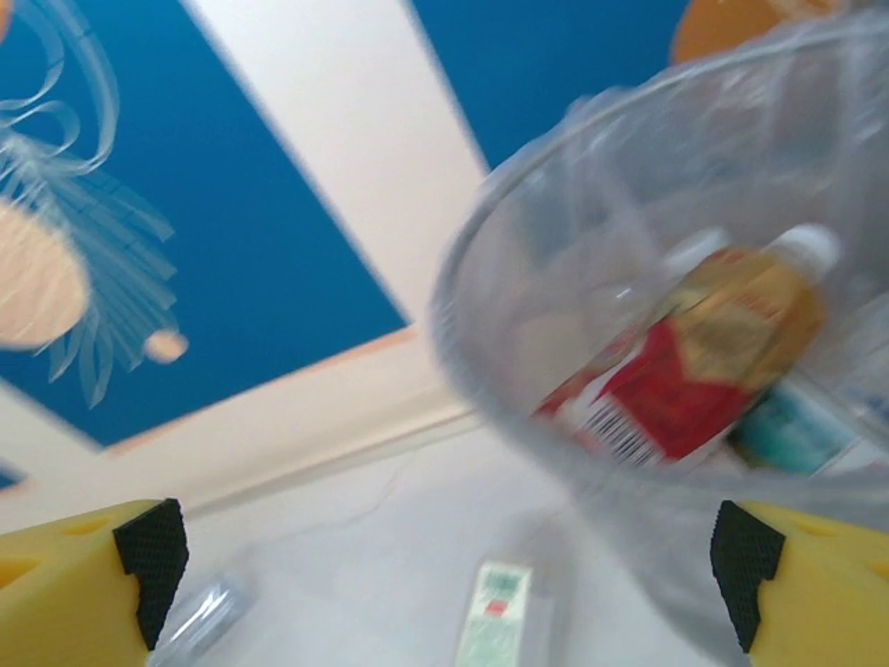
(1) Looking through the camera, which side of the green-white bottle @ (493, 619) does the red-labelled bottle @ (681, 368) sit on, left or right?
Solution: right
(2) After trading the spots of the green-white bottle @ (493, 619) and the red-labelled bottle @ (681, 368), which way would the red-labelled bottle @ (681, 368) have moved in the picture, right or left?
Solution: left
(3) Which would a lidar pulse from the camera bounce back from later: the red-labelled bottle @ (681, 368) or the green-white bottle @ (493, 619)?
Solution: the green-white bottle
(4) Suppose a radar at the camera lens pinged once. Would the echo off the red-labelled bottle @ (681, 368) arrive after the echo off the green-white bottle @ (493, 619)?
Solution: no
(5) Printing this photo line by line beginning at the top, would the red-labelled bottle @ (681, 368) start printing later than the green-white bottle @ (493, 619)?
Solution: no
